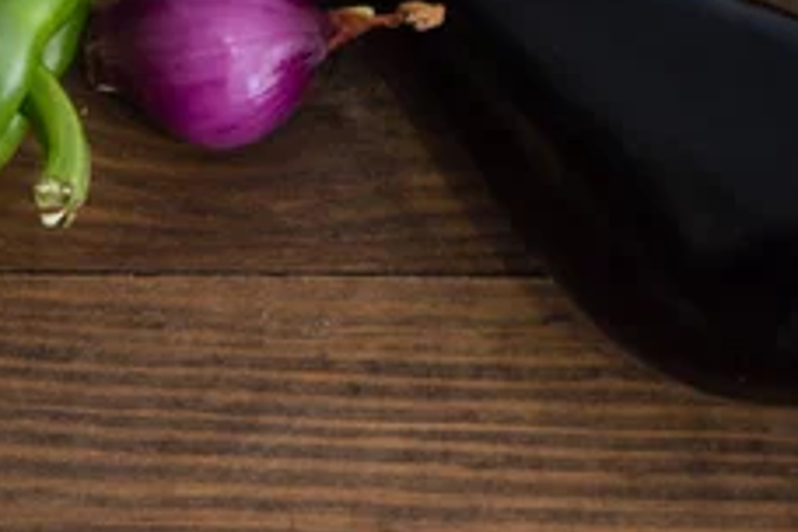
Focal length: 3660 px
width of the bell pepper stem @ (57, 148) in metres? 0.01
Find the depth of the bell pepper stem @ (57, 148). Report lengths in metres. 0.72
